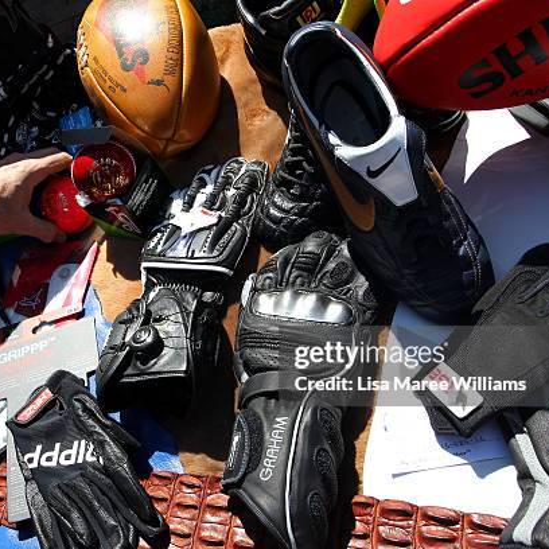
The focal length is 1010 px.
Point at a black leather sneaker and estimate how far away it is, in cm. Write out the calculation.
Location: (382, 178)
Edges: (302, 30), (460, 315)
Size in the image = √((460 - 302)² + (315 - 30)²) = 326 px
Physical size ≈ 26.7 cm
Depth = focal length × physical size / size in the image = 1010 × 26.7 / 326 = 82.7 cm
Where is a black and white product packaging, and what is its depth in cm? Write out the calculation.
Location: (32, 374)
Edges: (8, 520), (59, 326)
Size in the image = √((59 - 8)² + (520 - 326)²) = 201 px
Physical size ≈ 20.5 cm
Depth = focal length × physical size / size in the image = 1010 × 20.5 / 201 = 103.0 cm
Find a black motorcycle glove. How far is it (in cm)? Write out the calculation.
Location: (182, 291)
Edges: (125, 407), (238, 159)
Size in the image = √((238 - 125)² + (407 - 159)²) = 273 px
Physical size ≈ 25.7 cm
Depth = focal length × physical size / size in the image = 1010 × 25.7 / 273 = 95.1 cm
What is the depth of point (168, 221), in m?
1.019
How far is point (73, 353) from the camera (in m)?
1.024
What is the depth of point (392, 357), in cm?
89.1
